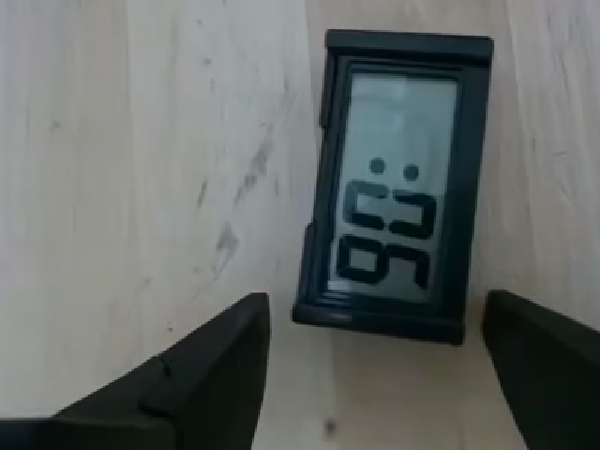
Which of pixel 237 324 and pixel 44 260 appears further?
pixel 44 260

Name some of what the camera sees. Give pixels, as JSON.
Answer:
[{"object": "grey display", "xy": [397, 189]}]

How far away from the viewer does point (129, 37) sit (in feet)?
0.360

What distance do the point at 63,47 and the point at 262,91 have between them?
4.7 centimetres

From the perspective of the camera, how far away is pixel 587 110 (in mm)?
92

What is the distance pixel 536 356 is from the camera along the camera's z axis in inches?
3.23

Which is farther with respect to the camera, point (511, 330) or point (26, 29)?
point (26, 29)

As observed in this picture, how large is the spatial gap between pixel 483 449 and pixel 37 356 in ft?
0.318

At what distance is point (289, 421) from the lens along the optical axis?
0.333 ft

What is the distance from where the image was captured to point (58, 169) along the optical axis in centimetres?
11.2

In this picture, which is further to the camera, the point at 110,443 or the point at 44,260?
the point at 44,260

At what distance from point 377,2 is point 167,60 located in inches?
1.82

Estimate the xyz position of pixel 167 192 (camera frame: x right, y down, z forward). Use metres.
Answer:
(-0.028, -0.007, 0.107)

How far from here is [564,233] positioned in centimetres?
9.2

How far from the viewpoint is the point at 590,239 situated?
9.1 centimetres

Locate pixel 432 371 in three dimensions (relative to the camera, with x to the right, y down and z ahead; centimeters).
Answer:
(2.6, 2.9, 9.7)

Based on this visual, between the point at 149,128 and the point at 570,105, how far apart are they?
0.087 m

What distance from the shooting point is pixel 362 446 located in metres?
0.099
